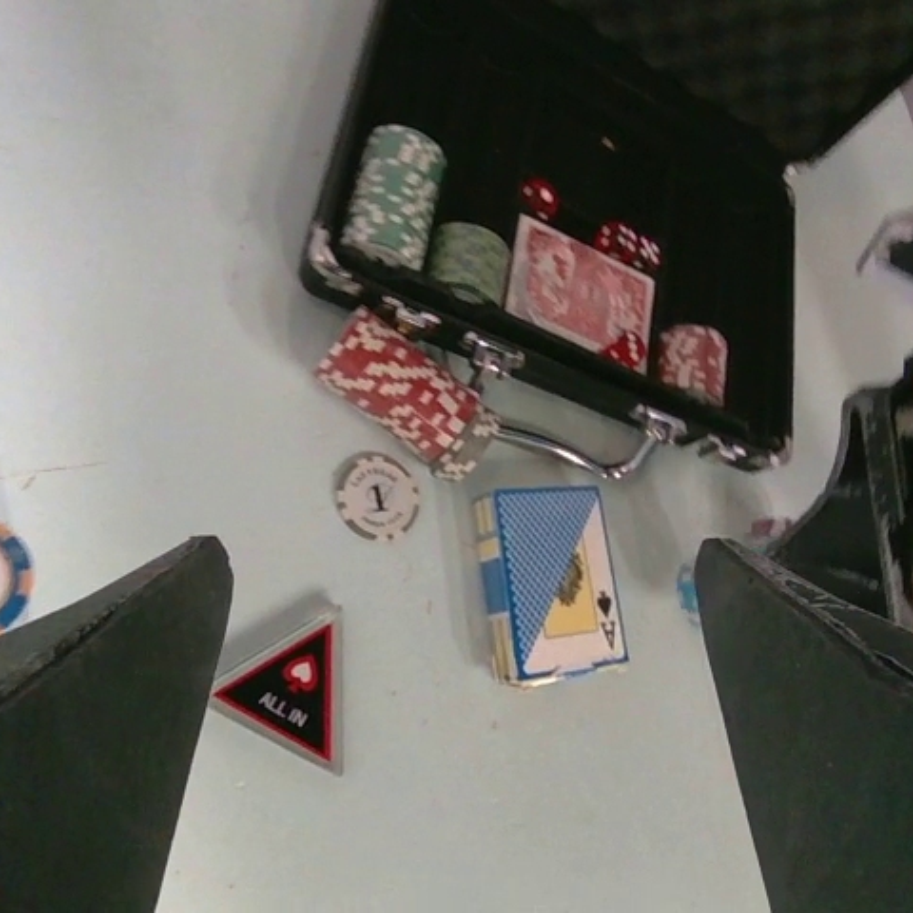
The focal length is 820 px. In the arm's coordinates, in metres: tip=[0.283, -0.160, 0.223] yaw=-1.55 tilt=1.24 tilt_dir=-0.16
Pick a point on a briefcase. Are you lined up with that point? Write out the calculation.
Briefcase: pixel (554, 213)
Where the gripper would land if it went straight down: (213, 650)
Gap right in the picture ≈ 0.160 m
Gap up in the picture ≈ 0.242 m
Picture right, in the arm's axes = (cos(yaw), sin(yaw)) = (cos(-1.55), sin(-1.55)) = (0.021, -1.000)
Picture up, in the arm's axes = (-sin(yaw), cos(yaw)) = (1.000, 0.021)
Move = gap right × picture right + gap up × picture up = 0.160 × (0.021, -1.000) + 0.242 × (1.000, 0.021) = (0.245, -0.155) m
New position = tip + move = (0.283, -0.160) + (0.245, -0.155) = (0.528, -0.315) m
Distance to move = √(0.245² + (-0.155)²) = 0.290 m
Lined up (within 0.02 m)? 0.290 ≥ 0.02, so no
